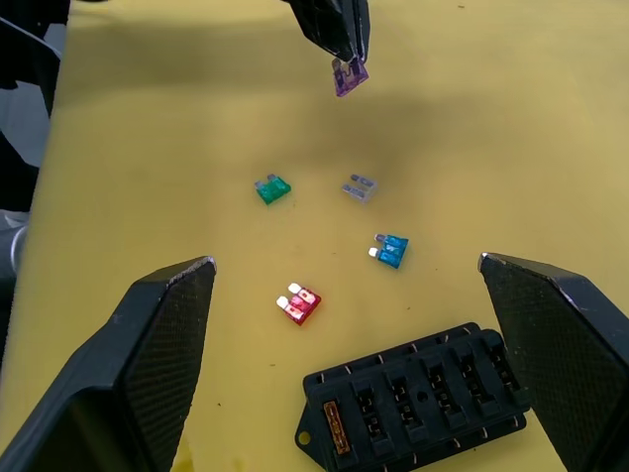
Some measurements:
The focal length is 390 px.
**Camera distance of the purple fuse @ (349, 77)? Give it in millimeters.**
191

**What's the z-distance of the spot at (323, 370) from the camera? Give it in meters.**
0.18

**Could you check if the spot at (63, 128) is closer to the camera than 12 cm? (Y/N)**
N

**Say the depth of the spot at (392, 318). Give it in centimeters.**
21

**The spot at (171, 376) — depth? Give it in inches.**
3

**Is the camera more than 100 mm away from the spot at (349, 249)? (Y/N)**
Y

